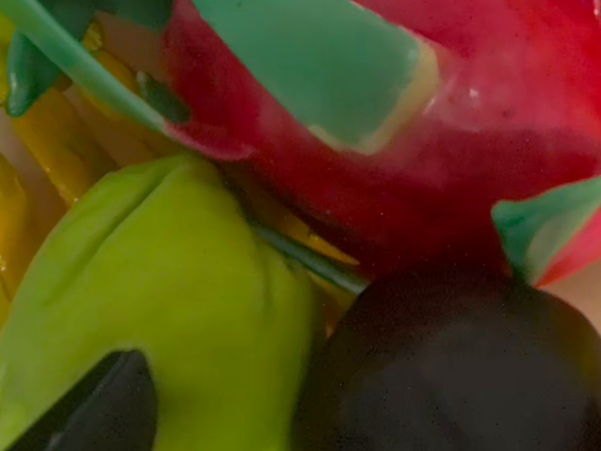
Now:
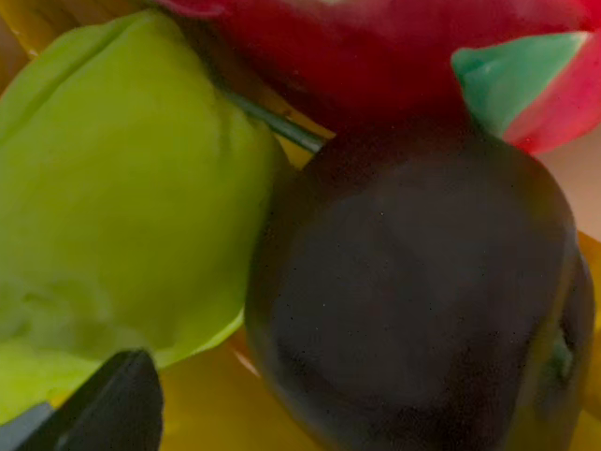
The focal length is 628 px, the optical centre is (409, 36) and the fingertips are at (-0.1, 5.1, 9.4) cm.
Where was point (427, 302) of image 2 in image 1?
out of view
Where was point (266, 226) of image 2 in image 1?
[308, 376]
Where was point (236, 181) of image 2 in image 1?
[279, 336]
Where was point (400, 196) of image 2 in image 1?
[448, 362]
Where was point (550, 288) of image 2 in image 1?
out of view
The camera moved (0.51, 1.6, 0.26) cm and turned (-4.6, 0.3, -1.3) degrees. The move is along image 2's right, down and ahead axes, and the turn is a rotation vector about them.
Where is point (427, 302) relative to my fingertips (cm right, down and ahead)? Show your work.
Same point in image 1: out of view, so can't triangulate
Estimated depth ≈ 9.4 cm
Right of the camera ≈ 0.3 cm
Down from the camera ≈ 3.7 cm
Offset = (right, down, depth) - fingertips = (0.3, 3.7, 9.4) - (-0.1, 5.1, 9.4) = (0.4, -1.4, 0.0) cm
If I closed now, would that point be between the fingertips? maybe
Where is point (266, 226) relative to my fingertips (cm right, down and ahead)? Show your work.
Same point in image 1: (308, 376)
Lens distortion: small, but non-square pixels can throw off triangulation
Estimated depth ≈ 11.4 cm
Right of the camera ≈ -2.6 cm
Down from the camera ≈ 3.2 cm
Offset = (right, down, depth) - fingertips = (-2.6, 3.2, 11.4) - (-0.1, 5.1, 9.4) = (-2.5, -1.9, 2.0) cm
If I closed now, would that point be between the fingertips? no
